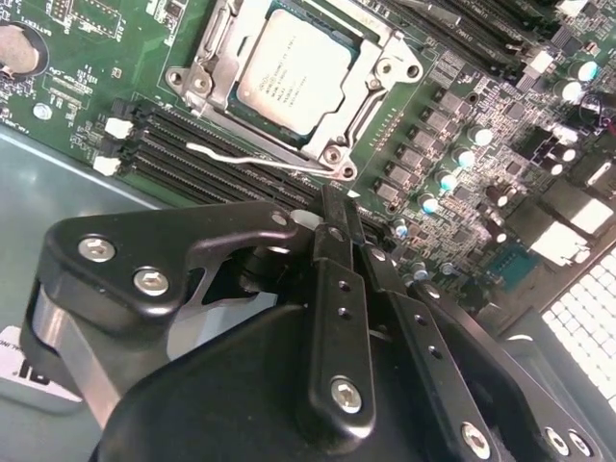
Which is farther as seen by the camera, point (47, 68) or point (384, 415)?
point (47, 68)

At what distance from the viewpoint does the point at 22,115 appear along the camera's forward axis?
7.48 inches

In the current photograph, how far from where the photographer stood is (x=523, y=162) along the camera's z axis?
19.7 centimetres

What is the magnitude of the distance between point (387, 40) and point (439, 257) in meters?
0.123

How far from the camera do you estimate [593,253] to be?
7.23 inches

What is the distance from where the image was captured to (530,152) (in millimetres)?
186

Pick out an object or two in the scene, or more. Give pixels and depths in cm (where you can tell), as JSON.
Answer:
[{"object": "cpu", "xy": [291, 79], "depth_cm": 17.2}, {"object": "motherboard socket", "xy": [214, 72], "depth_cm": 17.3}, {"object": "thin wire lever", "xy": [261, 162]}]

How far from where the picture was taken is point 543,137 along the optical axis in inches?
7.20

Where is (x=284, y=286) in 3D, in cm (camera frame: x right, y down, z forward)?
(-0.7, 1.7, 11.3)

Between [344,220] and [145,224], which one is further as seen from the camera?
[344,220]

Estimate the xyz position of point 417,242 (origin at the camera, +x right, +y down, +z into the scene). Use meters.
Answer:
(0.064, 0.008, 0.219)

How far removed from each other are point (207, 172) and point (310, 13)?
9.1cm

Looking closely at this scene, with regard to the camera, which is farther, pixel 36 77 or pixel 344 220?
pixel 36 77

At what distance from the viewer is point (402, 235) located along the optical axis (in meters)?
0.210

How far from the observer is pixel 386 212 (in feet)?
0.696

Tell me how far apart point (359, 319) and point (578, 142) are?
0.177 meters

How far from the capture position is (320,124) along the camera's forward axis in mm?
183

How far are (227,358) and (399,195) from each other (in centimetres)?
15.8
